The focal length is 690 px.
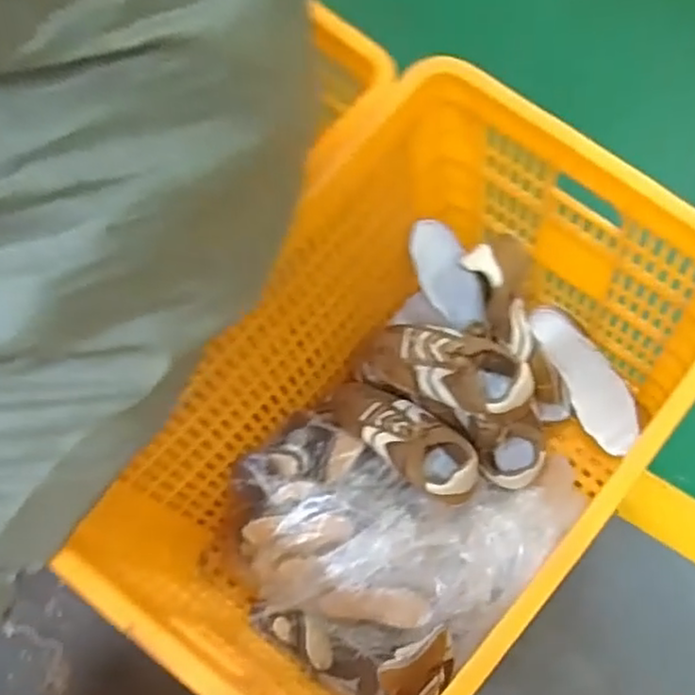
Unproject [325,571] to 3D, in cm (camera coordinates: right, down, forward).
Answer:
(-2.2, 27.6, 82.7)

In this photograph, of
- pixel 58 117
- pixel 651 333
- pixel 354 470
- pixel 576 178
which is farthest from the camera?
pixel 354 470

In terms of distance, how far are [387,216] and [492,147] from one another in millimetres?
144

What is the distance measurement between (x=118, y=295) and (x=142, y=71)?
139mm

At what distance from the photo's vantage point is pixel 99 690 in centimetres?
127.2

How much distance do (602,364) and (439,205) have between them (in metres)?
0.28

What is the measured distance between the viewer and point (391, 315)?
0.99m

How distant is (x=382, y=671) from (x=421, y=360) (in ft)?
1.32

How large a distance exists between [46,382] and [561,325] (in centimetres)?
58.7

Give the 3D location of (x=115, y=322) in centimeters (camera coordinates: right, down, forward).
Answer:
(-15.2, -0.8, 54.8)

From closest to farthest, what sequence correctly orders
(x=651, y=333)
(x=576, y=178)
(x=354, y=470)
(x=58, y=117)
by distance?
(x=58, y=117)
(x=576, y=178)
(x=651, y=333)
(x=354, y=470)

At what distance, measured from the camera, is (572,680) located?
42.21 inches

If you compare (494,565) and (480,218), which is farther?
(480,218)

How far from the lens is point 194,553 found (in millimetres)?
924

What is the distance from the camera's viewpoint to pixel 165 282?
1.824 ft

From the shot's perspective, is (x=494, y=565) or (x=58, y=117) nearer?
(x=58, y=117)

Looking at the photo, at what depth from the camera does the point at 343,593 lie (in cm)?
81.3

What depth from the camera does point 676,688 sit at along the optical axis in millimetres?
1065

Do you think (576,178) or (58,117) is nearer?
(58,117)

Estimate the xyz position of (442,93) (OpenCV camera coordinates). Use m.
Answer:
(0.111, -0.248, 0.785)

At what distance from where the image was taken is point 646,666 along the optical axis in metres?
1.07

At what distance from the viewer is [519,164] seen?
787mm

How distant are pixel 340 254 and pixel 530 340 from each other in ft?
0.82
